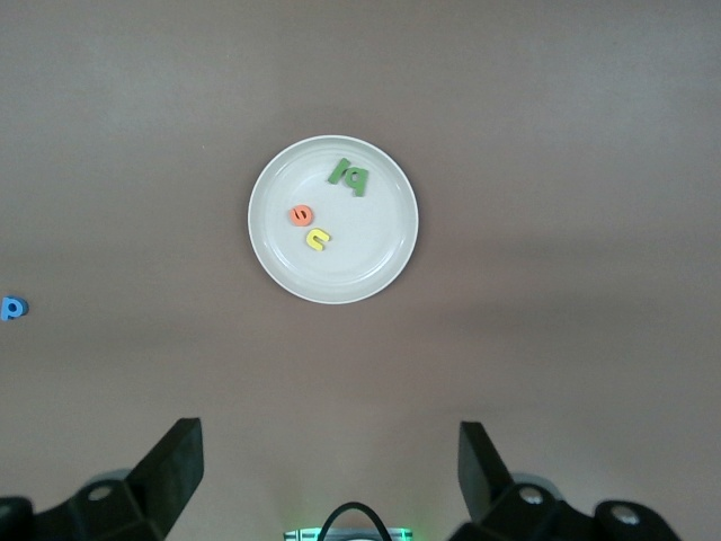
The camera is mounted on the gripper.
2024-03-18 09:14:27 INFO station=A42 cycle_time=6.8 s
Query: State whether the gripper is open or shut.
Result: Open.
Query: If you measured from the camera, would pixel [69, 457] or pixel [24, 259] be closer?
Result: Pixel [24, 259].
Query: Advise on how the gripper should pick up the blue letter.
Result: Pinch it gently by its edges.
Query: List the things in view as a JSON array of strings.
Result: ["round white plate", "green letter pieces", "orange letter piece", "yellow letter piece", "blue letter piece", "plain grey-brown surface", "black gripper fingers", "black curved cable", "green-lit device at the bottom edge"]
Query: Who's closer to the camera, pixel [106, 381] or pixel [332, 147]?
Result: Pixel [332, 147].
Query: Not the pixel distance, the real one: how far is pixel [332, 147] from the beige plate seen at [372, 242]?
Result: 0.123 meters.
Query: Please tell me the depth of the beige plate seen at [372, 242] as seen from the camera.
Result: 0.538 meters.
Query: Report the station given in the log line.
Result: The station is A42.
